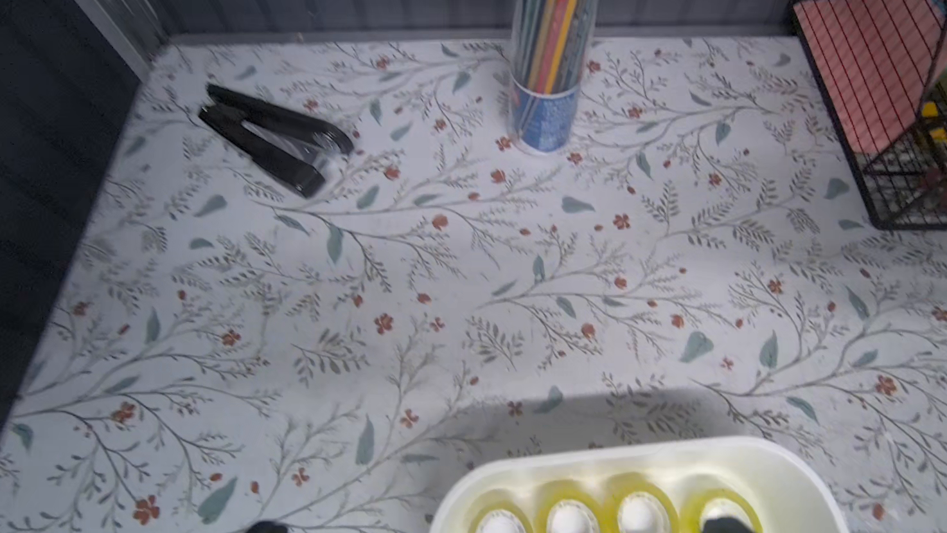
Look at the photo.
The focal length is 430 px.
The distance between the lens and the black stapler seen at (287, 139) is 42.0 cm.
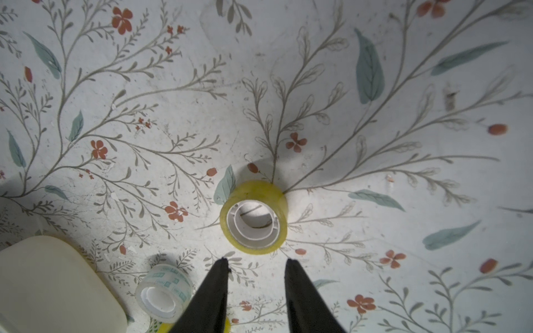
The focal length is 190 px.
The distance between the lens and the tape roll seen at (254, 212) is 14.0 cm.
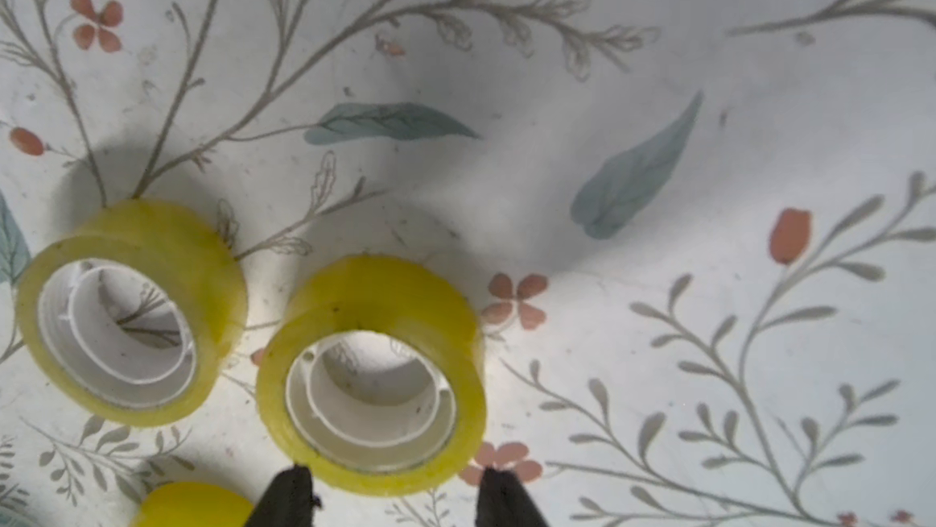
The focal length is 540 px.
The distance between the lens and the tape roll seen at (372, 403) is 13.4 cm.
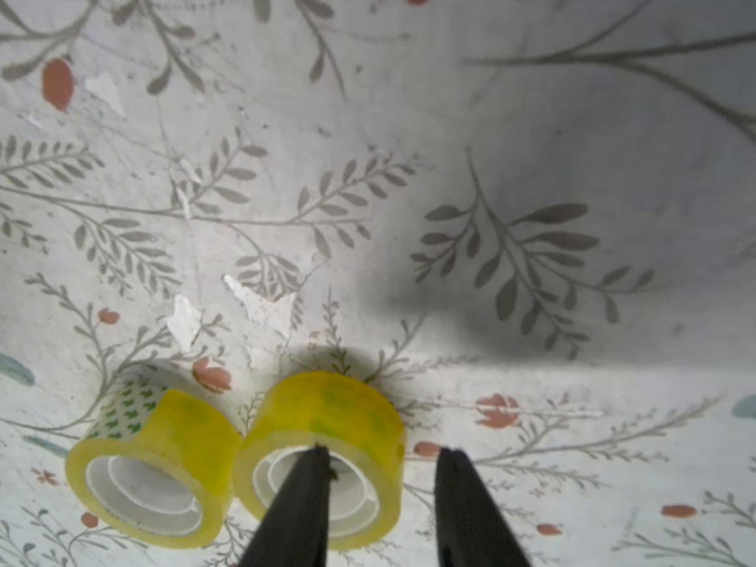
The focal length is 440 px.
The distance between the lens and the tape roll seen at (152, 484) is 13.8 cm.
